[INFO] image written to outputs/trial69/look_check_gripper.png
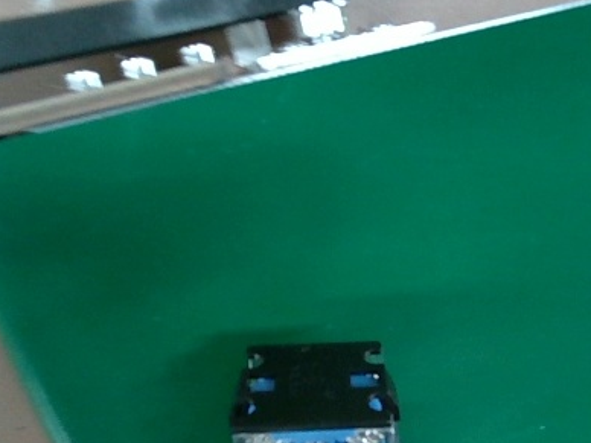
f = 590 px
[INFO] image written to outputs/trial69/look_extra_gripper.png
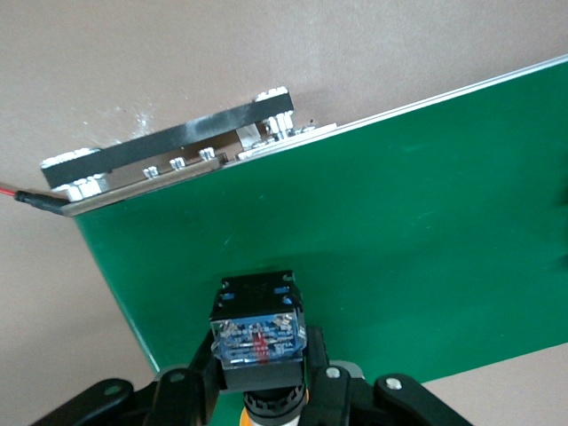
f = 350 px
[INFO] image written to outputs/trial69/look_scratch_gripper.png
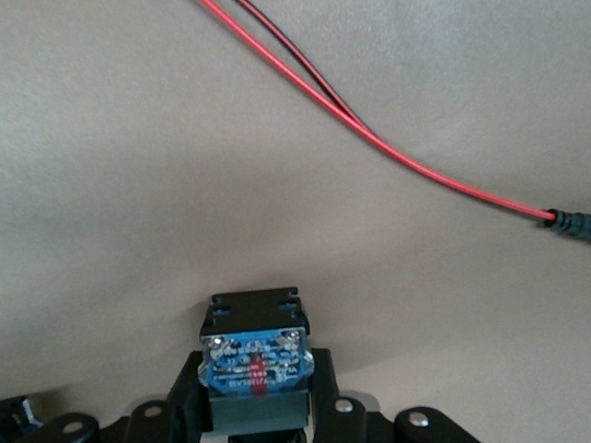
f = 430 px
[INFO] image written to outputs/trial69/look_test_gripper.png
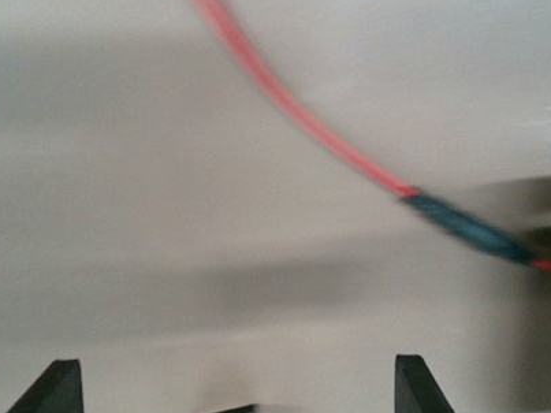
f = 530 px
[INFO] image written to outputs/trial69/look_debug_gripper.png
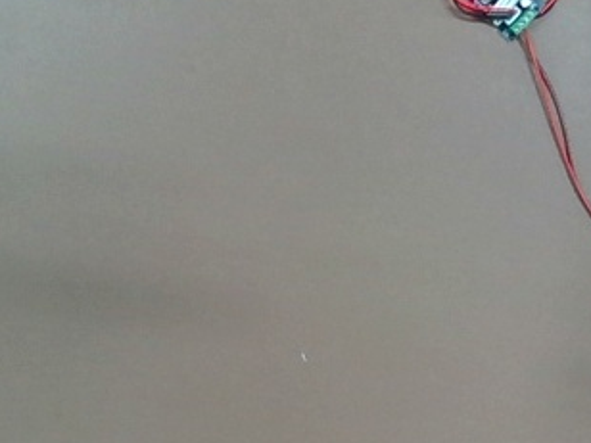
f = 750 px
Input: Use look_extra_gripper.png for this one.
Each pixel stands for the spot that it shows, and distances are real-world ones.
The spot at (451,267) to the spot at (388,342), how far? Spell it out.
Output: Five centimetres.
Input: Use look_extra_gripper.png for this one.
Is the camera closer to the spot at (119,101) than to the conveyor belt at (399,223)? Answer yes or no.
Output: No.
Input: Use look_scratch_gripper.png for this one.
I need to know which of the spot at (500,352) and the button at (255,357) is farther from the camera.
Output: The spot at (500,352).
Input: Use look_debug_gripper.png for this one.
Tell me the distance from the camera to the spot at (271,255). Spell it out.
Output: Fifty-eight centimetres.
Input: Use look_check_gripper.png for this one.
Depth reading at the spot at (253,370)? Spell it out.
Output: Fourteen centimetres.
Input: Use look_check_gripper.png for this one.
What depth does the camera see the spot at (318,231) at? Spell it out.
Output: Sixteen centimetres.
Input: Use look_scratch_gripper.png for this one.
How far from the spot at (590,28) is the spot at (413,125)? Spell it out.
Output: Seven centimetres.
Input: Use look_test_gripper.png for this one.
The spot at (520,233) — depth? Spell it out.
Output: Twenty-two centimetres.
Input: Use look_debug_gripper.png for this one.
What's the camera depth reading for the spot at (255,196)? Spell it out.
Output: Fifty-seven centimetres.
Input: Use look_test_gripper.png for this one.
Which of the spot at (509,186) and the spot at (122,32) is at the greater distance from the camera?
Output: The spot at (509,186).
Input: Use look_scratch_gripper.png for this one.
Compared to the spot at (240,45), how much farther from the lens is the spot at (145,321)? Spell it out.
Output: Two centimetres.
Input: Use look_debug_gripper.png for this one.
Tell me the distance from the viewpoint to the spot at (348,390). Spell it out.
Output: Fifty-nine centimetres.
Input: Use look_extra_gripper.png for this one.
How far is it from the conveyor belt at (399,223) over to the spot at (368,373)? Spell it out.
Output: Nine centimetres.
